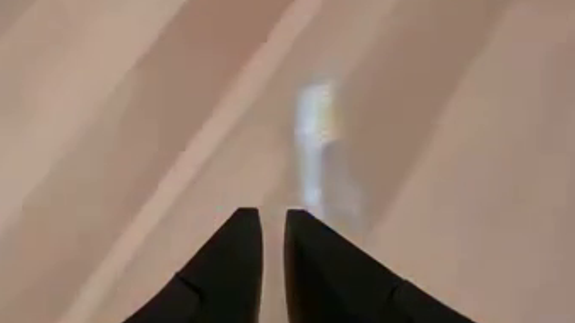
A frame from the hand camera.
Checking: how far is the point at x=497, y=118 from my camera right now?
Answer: 29.1 cm
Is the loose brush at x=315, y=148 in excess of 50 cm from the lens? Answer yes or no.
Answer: no
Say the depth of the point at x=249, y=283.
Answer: 7.4 cm
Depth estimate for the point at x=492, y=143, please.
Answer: 28.6 cm
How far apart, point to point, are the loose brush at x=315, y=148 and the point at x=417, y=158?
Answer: 5.0 cm
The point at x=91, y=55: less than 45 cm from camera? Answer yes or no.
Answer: yes
